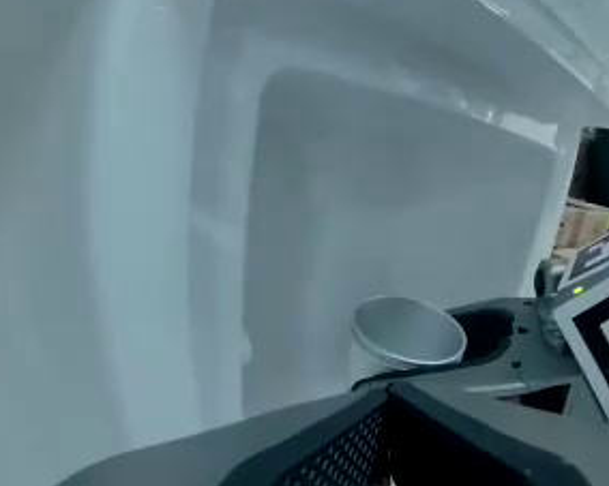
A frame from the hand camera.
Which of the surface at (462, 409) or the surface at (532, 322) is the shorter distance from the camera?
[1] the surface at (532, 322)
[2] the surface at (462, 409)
2
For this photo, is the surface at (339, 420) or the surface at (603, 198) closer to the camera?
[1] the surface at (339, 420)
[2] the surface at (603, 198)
1
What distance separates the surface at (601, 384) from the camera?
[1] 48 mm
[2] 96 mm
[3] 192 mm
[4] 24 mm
2
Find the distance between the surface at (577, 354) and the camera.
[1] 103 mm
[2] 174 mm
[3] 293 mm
1
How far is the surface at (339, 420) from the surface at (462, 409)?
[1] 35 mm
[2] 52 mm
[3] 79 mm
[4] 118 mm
1
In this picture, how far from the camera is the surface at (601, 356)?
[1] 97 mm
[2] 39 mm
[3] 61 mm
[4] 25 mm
1
